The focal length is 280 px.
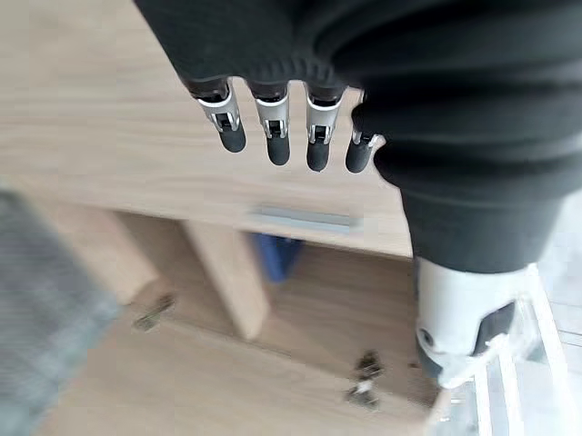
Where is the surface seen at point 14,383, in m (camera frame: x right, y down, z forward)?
(-0.621, 0.328, 0.615)

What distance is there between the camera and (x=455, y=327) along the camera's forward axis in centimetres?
7.7

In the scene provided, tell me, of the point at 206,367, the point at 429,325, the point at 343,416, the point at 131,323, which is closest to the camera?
the point at 429,325

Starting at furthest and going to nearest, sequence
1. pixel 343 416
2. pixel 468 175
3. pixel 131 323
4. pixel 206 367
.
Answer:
pixel 131 323, pixel 206 367, pixel 343 416, pixel 468 175

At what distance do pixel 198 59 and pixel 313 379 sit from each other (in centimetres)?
56.9

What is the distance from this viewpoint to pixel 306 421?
0.497 meters

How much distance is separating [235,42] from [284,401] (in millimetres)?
578

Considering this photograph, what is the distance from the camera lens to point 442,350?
8.4 centimetres

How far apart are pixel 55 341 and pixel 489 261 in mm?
920

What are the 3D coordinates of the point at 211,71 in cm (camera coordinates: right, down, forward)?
(-2.3, -4.4, 7.7)

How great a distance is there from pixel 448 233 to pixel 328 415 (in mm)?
539

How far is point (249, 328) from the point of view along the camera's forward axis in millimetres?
630

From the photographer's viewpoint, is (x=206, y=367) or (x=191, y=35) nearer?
(x=191, y=35)

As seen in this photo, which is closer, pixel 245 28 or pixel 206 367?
pixel 245 28

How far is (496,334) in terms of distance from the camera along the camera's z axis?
76 mm

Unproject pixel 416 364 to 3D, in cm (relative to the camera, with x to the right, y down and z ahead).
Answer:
(22.2, 24.3, 53.2)

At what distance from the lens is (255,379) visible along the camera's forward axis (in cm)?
55.6

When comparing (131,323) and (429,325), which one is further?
(131,323)

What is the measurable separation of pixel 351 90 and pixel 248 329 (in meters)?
0.555

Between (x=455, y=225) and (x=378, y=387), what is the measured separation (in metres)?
0.547

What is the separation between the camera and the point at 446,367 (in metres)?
0.087

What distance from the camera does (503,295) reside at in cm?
6.8

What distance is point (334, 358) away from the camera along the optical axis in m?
0.562
